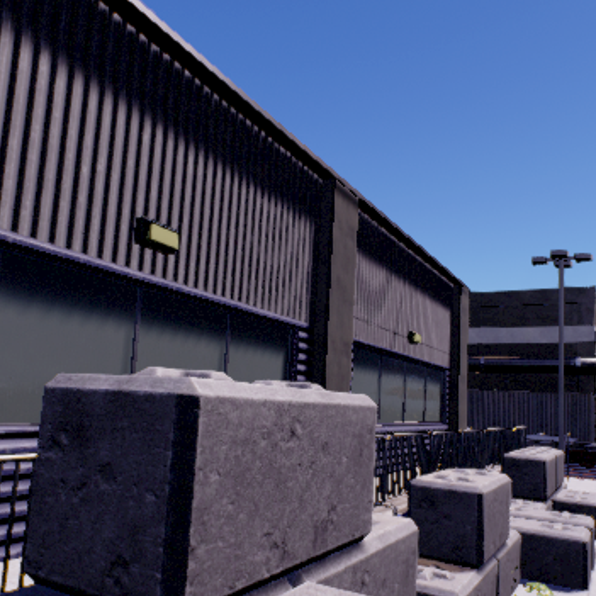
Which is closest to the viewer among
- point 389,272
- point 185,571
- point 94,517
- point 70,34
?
point 185,571

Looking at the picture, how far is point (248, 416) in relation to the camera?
250 centimetres

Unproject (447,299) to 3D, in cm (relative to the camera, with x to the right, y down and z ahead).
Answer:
(420, 9, 1517)

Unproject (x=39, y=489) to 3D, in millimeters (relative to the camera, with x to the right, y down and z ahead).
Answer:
(-1211, 909, 2527)

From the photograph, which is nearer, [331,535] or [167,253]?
[331,535]

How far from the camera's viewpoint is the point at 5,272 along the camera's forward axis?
4.52 m

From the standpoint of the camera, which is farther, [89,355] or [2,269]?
[89,355]

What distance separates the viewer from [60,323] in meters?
4.91

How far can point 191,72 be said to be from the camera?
21.0ft

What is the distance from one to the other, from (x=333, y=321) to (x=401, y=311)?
3.71m

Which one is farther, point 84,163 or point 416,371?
point 416,371

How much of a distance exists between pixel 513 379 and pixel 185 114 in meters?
33.3

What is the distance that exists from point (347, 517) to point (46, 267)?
3.35 meters

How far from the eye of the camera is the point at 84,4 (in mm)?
5234

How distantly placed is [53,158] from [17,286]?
114 centimetres

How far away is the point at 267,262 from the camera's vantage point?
298 inches

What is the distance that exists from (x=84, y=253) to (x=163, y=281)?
3.29ft

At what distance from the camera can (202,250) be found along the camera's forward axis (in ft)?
21.1

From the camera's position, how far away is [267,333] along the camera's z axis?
7.69 meters

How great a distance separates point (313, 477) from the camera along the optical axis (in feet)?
9.75

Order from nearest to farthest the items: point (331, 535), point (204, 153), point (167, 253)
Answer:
point (331, 535)
point (167, 253)
point (204, 153)

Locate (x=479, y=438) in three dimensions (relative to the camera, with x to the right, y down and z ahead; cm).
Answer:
(391, 305, 1138)

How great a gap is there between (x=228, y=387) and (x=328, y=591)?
3.79 ft
